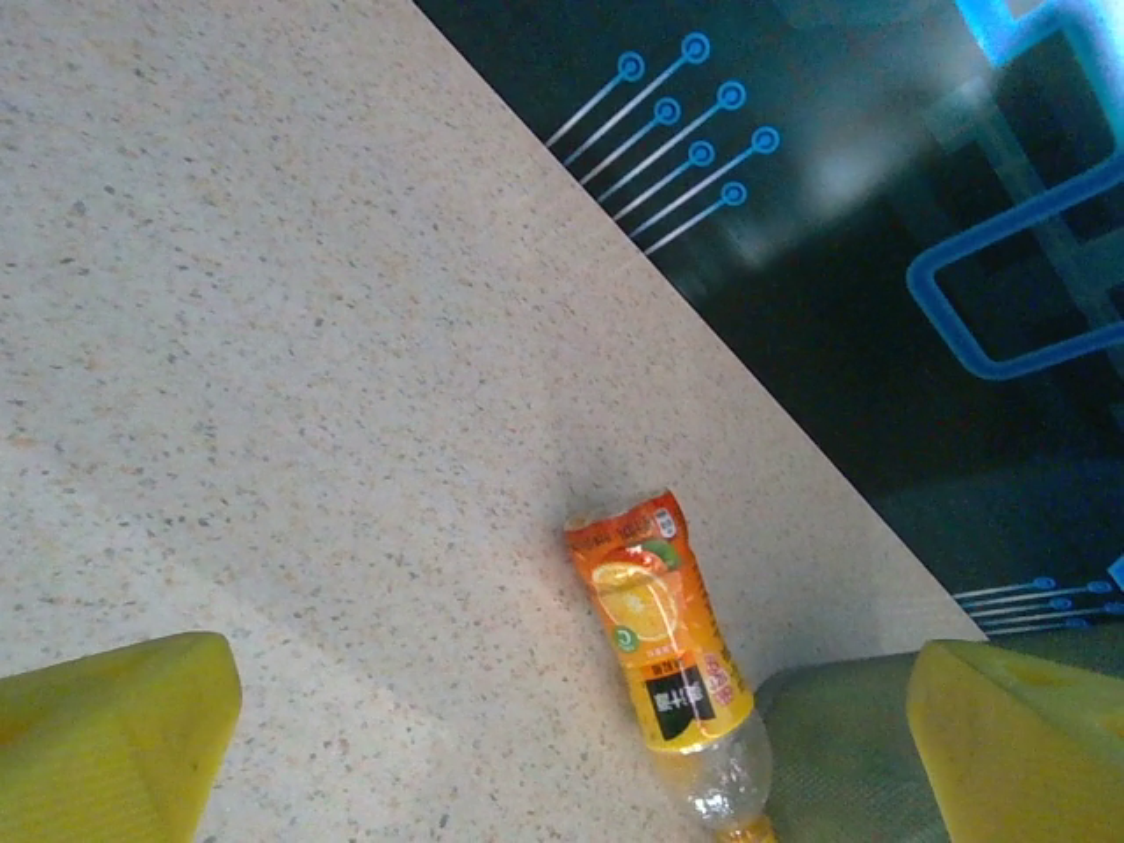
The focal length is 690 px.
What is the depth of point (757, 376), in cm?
58.7
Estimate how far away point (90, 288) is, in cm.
26.9
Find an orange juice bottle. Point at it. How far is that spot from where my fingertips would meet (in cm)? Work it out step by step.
Where the fingertips would meet: at (571, 671), depth ≈ 9.3 cm
Orange juice bottle: at (692, 701), depth ≈ 34.2 cm
Forward = object depth - fingertip depth = 34.2 - 9.3 = 24.9 cm
Right of the fingertips ≈ 6.5 cm
Down from the fingertips ≈ 10.7 cm
Straight-line distance = √(forward² + right² + down²) = √(24.9² + 6.5² + 10.7²) = 27.9 cm
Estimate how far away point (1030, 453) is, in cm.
55.3
